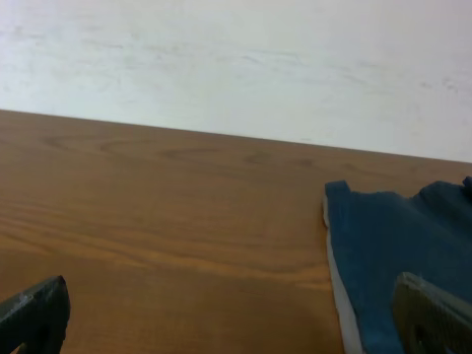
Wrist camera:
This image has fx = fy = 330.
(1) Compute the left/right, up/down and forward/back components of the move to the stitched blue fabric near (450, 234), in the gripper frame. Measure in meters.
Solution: Shift 0.248 meters right, 0.135 meters down and 0.238 meters forward.
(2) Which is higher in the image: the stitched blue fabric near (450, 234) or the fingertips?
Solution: The stitched blue fabric near (450, 234) is higher in the image.
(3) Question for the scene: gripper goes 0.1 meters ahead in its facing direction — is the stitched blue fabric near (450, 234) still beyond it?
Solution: Yep
